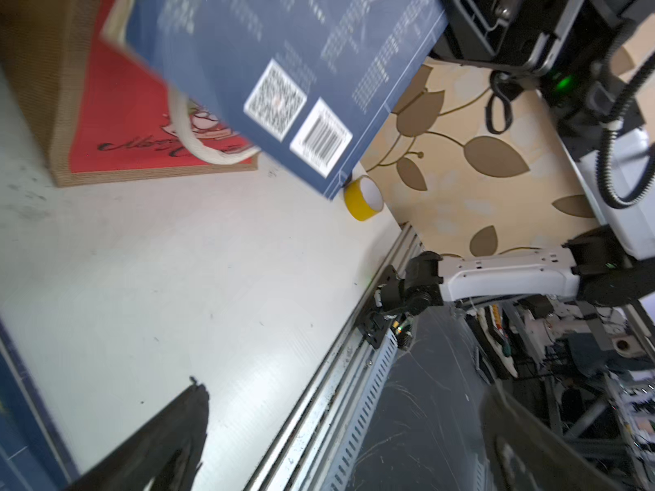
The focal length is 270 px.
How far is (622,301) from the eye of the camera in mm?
337

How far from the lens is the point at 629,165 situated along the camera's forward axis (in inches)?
9.78

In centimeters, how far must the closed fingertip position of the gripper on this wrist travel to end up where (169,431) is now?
5.2

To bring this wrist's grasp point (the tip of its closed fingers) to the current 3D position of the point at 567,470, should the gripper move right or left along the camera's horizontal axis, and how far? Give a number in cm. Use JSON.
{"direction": "right", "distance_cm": 4.7}

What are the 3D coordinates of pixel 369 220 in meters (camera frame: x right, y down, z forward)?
(0.105, -0.057, 0.665)

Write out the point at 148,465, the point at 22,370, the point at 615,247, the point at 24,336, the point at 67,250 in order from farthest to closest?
the point at 615,247
the point at 67,250
the point at 24,336
the point at 22,370
the point at 148,465

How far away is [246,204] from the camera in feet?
1.456

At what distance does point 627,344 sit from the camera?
61.8 centimetres

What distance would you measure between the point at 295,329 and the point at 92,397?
23.2 cm

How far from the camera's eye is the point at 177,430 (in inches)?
3.19

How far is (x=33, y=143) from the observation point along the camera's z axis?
0.299 meters

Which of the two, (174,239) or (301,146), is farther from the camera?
(174,239)

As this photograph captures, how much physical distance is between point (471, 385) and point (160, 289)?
769mm

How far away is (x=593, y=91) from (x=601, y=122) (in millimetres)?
28

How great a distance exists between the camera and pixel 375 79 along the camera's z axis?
16.2 centimetres

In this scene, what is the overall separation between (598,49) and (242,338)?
1.515ft

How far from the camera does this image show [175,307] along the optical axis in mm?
329

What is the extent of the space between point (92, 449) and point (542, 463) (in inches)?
13.26

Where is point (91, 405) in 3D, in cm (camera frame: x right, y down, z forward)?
(-21.1, 13.4, 25.9)

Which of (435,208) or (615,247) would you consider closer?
(615,247)

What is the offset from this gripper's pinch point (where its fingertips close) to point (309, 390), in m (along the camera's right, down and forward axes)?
(-0.031, 0.149, 0.308)

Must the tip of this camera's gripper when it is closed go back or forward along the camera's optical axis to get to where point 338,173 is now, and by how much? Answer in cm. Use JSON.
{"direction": "forward", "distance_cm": 8.0}

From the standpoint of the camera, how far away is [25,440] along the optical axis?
0.638 feet

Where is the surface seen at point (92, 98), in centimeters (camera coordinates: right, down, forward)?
(-19.0, -11.2, 23.5)

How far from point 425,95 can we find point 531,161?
11.13 inches

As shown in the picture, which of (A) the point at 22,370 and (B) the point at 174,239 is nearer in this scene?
(A) the point at 22,370

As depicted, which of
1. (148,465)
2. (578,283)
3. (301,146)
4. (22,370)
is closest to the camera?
(148,465)
